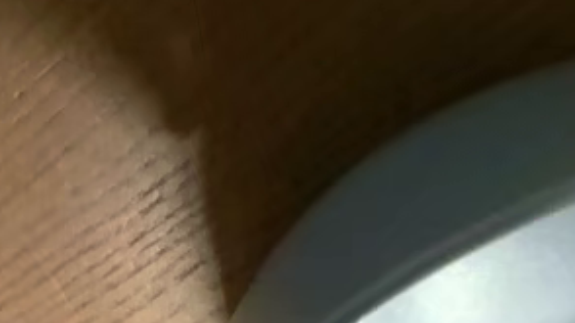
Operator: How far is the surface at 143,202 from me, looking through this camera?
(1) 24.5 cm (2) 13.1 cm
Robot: 2
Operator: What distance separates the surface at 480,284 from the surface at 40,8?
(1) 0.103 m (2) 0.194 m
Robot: 1
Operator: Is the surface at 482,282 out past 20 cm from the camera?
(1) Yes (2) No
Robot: 2
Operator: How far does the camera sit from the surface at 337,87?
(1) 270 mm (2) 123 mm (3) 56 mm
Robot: 2
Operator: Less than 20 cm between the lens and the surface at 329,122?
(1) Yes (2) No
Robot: 1
